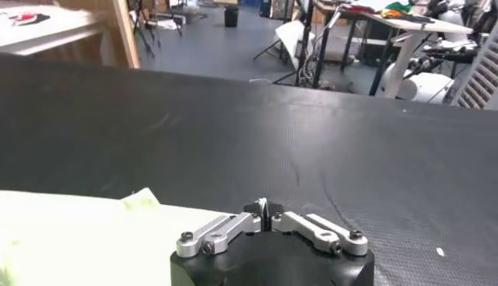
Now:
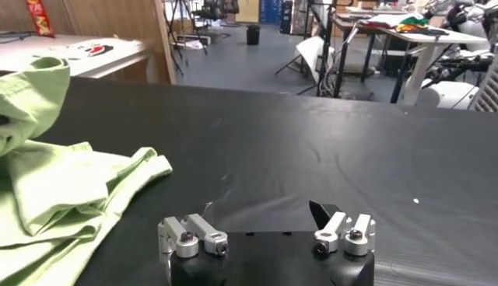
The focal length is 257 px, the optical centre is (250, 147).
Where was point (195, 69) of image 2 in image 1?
[168, 51]
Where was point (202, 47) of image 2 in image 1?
[176, 27]
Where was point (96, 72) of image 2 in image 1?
[24, 47]
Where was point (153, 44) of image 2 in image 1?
[106, 17]
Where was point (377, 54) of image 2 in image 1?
[357, 42]
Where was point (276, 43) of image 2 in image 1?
[255, 27]
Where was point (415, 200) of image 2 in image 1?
[438, 249]
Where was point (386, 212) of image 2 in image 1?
[399, 273]
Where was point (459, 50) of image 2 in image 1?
[441, 40]
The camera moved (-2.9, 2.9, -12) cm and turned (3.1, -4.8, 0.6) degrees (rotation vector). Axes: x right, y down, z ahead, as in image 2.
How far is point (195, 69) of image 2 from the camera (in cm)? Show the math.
Same point in image 1: (168, 51)
Lens distortion: small
Without the rotation = (168, 51) rotated by (-3.1, 4.8, -0.6) degrees = (192, 69)
Parallax in x = 192 - 195 = -3 px, too small to triangulate
Depth by eye: about 357.0 cm
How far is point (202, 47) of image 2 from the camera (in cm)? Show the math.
Same point in image 1: (176, 27)
Lens distortion: small
Without the rotation = (176, 27) rotated by (-3.1, 4.8, -0.6) degrees = (199, 46)
Parallax in x = 199 - 202 = -3 px, too small to triangulate
Depth by eye: about 454.3 cm
